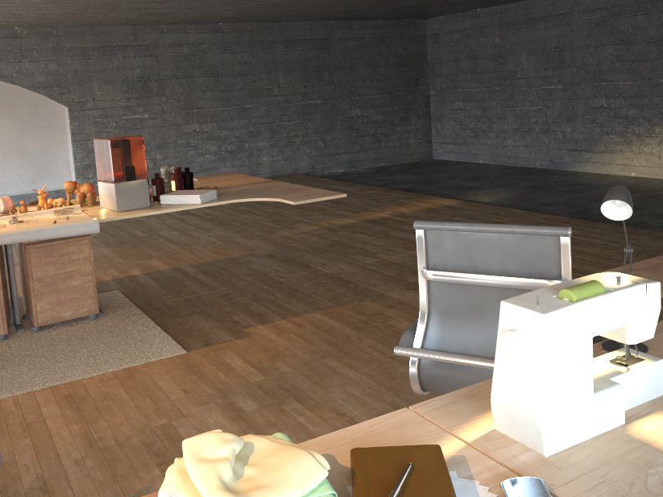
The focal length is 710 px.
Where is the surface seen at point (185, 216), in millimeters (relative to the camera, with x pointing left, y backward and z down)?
(1739, -8455, -384)

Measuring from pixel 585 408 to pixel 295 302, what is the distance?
354 cm

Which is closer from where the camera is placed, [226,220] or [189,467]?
[189,467]

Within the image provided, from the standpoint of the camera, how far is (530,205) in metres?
8.13

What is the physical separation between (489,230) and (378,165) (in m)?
10.9

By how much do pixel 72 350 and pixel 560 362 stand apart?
346cm

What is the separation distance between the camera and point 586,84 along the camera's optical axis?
1002 centimetres

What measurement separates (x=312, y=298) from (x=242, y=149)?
691 cm

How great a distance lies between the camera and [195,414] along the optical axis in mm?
3289

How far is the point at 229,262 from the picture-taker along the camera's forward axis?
6.06 meters

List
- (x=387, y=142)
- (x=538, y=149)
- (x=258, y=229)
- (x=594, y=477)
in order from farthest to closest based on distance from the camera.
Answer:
(x=387, y=142)
(x=538, y=149)
(x=258, y=229)
(x=594, y=477)

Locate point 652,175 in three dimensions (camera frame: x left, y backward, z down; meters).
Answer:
(-4.23, -9.43, -0.97)

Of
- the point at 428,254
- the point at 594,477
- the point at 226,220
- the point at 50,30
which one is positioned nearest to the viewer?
the point at 594,477

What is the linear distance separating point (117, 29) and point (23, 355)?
23.6 ft

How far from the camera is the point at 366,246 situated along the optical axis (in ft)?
20.6

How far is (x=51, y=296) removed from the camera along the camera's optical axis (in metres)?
4.52

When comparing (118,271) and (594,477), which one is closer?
(594,477)

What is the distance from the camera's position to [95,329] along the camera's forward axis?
14.8 feet

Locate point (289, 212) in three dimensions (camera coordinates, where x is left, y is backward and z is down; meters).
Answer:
(0.49, -8.26, -0.42)

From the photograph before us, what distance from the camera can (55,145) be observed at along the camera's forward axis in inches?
403

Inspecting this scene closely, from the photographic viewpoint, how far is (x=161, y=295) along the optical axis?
5208mm

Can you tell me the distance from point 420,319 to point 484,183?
810 cm

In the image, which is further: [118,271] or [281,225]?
[281,225]
